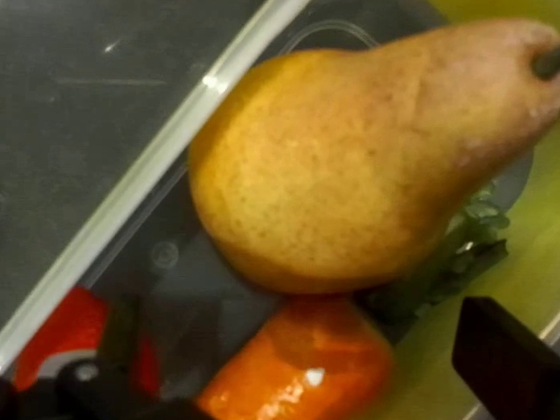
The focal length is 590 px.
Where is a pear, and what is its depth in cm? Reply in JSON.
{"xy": [351, 143], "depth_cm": 11.5}
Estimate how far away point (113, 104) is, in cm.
18.7
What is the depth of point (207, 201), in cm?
14.4
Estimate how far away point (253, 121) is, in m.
0.13
